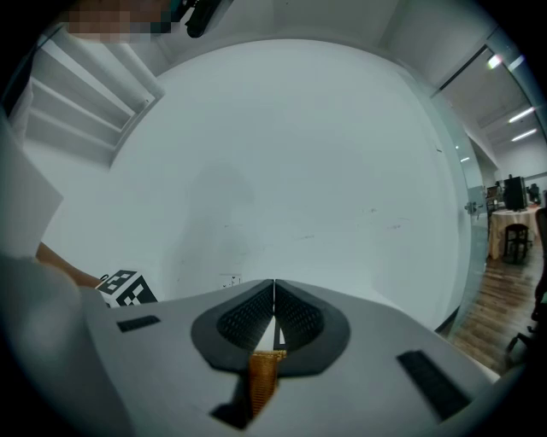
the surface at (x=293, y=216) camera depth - 42.1 centimetres
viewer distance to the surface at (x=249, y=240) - 42.7 centimetres
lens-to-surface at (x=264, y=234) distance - 42.5 centimetres
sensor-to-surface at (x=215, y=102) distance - 46.2 centimetres
